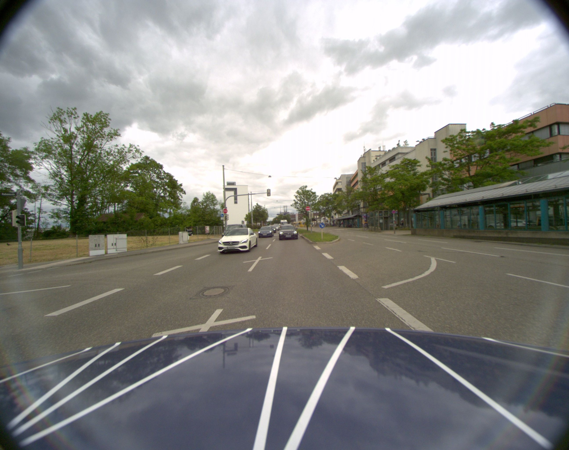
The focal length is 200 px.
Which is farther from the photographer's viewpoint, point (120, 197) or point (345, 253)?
point (120, 197)

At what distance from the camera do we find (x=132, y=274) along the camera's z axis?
303 inches

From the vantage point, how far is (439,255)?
327 inches

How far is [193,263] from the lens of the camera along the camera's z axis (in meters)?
9.29

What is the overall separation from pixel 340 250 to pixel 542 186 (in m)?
14.3

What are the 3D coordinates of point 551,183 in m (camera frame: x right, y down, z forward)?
(17.17, -2.80, 12.88)

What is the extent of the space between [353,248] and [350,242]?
2.53m

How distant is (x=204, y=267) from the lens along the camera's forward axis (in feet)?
27.0

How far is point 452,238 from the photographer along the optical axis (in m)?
16.4

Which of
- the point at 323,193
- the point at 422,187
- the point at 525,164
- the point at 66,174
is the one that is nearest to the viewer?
the point at 66,174

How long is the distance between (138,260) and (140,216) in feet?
93.0

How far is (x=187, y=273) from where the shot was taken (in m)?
7.39

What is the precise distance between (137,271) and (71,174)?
26.7 metres

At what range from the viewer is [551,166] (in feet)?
76.9

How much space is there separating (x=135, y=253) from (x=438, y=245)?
64.9 feet

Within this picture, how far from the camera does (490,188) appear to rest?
1743 centimetres

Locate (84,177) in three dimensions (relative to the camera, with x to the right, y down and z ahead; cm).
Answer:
(-2541, -626, 2524)

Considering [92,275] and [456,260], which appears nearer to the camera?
[456,260]

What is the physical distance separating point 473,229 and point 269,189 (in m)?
21.0

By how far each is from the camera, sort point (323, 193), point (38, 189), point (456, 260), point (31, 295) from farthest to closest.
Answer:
point (323, 193) > point (38, 189) > point (456, 260) > point (31, 295)

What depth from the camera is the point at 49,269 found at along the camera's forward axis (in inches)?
423

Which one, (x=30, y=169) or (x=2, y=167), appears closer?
(x=2, y=167)

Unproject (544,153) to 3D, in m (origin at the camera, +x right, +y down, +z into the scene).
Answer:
(33.49, -9.46, 25.84)
